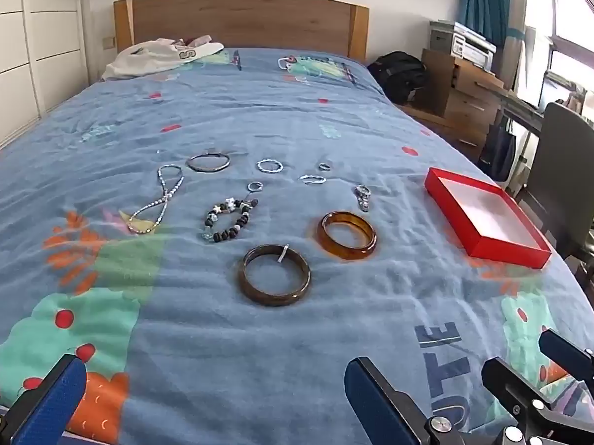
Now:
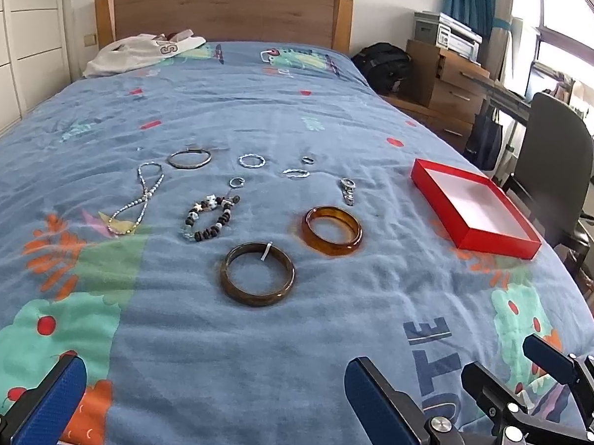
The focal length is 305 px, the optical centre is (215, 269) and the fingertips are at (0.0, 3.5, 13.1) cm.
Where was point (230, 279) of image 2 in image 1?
[248, 280]
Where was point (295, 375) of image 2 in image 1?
[310, 373]
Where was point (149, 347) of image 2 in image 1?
[168, 342]
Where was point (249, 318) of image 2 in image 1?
[266, 317]
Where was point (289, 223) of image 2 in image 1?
[306, 227]
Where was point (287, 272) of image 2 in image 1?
[303, 274]
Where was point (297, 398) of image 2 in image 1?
[311, 395]
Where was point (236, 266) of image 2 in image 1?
[254, 267]
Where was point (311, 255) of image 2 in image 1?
[327, 259]
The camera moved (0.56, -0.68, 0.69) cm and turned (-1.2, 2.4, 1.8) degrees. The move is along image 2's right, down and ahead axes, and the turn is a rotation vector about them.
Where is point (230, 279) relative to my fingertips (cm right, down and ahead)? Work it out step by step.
Match in image 1: (248, 280)
Lens distortion: small
Corrected for the turn = (248, 280) rotated by (1.2, -2.4, -1.8) degrees = (235, 273)
Parallax in y = 273 − 279 = -6 px, too small to triangulate
Estimated depth ≈ 29.0 cm
Right of the camera = (x − centre x) × depth ÷ focal length = (230 − 215) × 29.0 ÷ 305 = 1.4 cm
Down from the camera = (y − centre y) × depth ÷ focal length = (279 − 269) × 29.0 ÷ 305 = 1.0 cm
From the fingertips = (right, down, depth) − fingertips = (1.4, 1.0, 29.0) − (0.0, 3.5, 13.1) = (1.4, -2.5, 15.9) cm
Between the fingers? no
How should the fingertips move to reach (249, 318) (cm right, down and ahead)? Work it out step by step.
Match in image 1: (266, 317)
Lens distortion: small
Corrected for the turn = (266, 317) rotated by (1.2, -2.4, -1.8) degrees = (254, 309)
Parallax in y = 309 − 318 = -9 px, too small to triangulate
Estimated depth ≈ 26.3 cm
Right of the camera = (x − centre x) × depth ÷ focal length = (249 − 215) × 26.3 ÷ 305 = 2.9 cm
Down from the camera = (y − centre y) × depth ÷ focal length = (318 − 269) × 26.3 ÷ 305 = 4.2 cm
From the fingertips = (right, down, depth) − fingertips = (2.9, 4.2, 26.3) − (0.0, 3.5, 13.1) = (2.9, 0.7, 13.2) cm
Between the fingers? no
